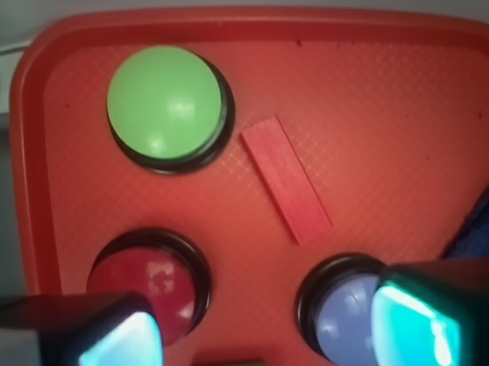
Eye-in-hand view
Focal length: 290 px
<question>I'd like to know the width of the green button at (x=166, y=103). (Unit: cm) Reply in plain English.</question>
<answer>The width across the green button at (x=166, y=103) works out to 6.9 centimeters.</answer>
